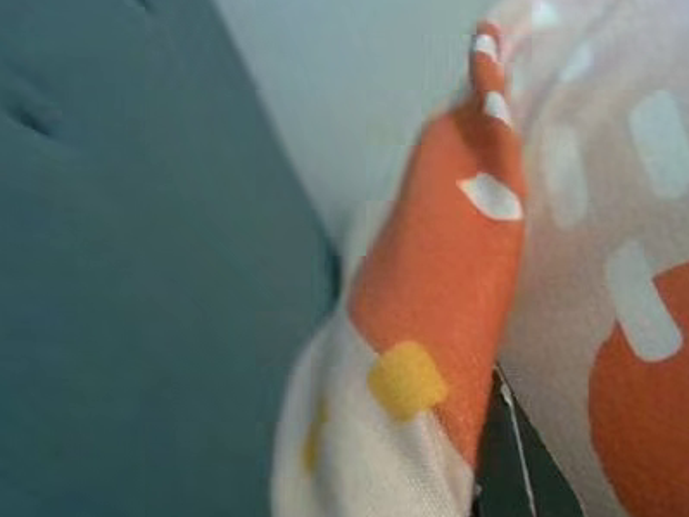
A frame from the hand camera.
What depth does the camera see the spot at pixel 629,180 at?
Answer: approximately 0.097 m
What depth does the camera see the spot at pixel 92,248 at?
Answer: approximately 0.279 m
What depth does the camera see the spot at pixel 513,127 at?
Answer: approximately 0.110 m
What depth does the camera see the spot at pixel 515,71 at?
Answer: approximately 0.119 m
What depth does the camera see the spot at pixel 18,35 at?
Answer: approximately 0.290 m
